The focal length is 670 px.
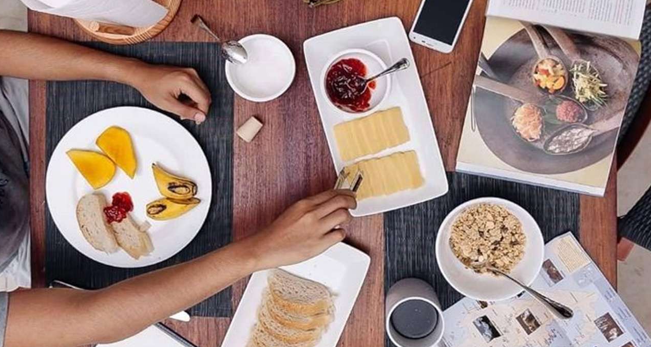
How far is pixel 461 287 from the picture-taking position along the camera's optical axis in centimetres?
96

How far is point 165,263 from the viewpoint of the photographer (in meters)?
1.02

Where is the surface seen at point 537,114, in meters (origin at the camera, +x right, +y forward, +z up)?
(0.30, 0.97, 0.08)

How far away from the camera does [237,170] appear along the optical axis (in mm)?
1014

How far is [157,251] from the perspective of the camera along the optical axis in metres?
1.01

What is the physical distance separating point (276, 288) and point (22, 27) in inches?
43.3

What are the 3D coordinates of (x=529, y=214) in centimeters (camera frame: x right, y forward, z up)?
(29, 96, -6)

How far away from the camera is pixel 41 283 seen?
1.04 m

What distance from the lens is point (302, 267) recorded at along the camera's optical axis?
3.37 ft

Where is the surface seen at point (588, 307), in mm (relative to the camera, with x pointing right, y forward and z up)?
(386, 990, -197)

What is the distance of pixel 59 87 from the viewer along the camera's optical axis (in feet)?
3.37

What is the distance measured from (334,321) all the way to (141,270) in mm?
301

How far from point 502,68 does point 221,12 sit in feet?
1.39

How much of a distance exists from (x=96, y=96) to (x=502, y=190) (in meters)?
0.63

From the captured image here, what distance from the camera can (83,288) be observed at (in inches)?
40.5

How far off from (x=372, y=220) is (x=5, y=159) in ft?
1.98

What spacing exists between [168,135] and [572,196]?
601 mm

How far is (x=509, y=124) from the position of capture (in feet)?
3.19
